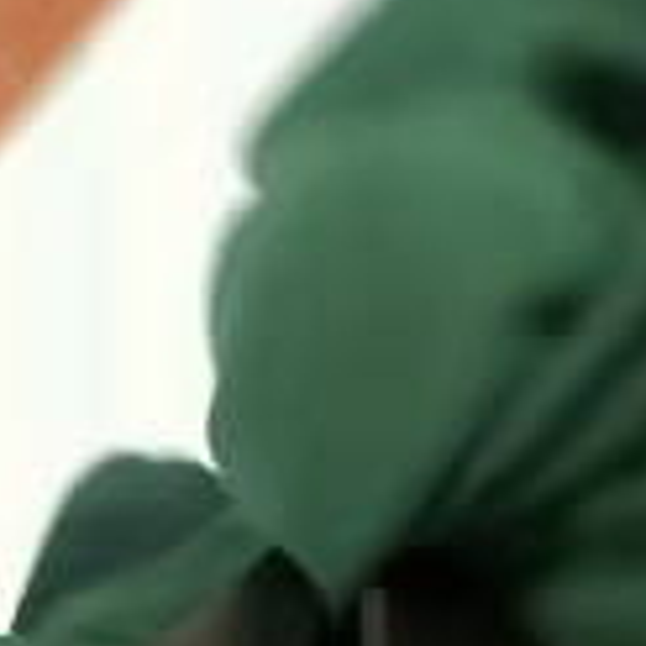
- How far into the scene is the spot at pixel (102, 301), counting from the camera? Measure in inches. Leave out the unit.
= 13.1
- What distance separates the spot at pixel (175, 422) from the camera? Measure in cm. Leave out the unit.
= 31.6
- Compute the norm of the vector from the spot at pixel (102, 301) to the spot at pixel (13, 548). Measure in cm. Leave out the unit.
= 7.6
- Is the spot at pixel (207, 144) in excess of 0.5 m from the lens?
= no
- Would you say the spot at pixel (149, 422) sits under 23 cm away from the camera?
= no
